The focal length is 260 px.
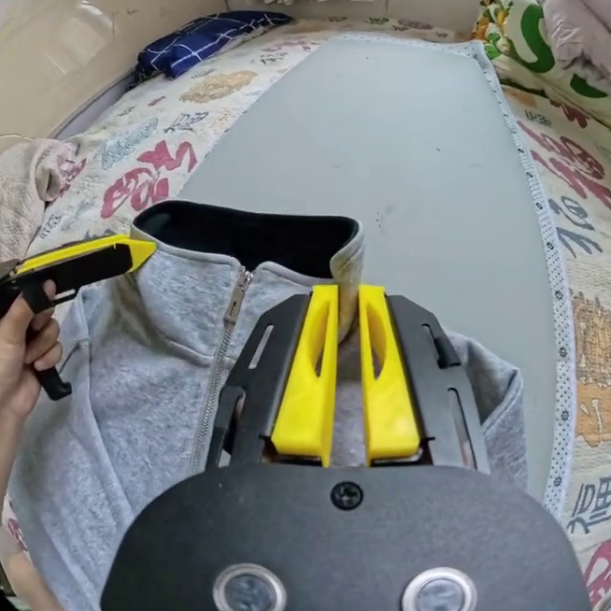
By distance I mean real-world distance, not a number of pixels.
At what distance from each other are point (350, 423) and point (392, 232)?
24.0cm

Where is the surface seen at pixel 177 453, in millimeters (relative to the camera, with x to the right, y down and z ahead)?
(-149, 165, 256)

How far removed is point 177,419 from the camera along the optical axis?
270mm

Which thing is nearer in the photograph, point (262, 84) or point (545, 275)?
point (545, 275)

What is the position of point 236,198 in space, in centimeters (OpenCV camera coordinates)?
(-11.3, -16.7, 39.4)

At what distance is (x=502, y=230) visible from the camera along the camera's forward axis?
0.998 ft

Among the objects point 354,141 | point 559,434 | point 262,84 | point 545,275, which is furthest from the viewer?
point 262,84

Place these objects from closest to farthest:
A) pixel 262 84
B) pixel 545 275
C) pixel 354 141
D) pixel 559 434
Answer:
pixel 559 434
pixel 545 275
pixel 354 141
pixel 262 84

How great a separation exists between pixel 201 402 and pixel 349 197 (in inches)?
12.95

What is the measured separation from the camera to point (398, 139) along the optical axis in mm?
400

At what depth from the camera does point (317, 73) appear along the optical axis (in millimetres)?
571

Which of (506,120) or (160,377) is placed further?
(506,120)

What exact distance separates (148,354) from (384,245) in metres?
0.331

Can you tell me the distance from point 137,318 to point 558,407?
546 millimetres

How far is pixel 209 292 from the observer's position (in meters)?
0.299

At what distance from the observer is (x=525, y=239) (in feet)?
0.963

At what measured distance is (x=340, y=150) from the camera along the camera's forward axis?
0.404m

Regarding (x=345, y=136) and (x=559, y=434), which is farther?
(x=345, y=136)

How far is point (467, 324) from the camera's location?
10.40 inches

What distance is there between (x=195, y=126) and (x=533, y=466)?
89.3cm

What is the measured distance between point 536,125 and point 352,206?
0.633 metres

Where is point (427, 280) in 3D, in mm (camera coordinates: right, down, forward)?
(146, -29, 292)

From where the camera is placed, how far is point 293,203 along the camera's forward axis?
14.50 inches
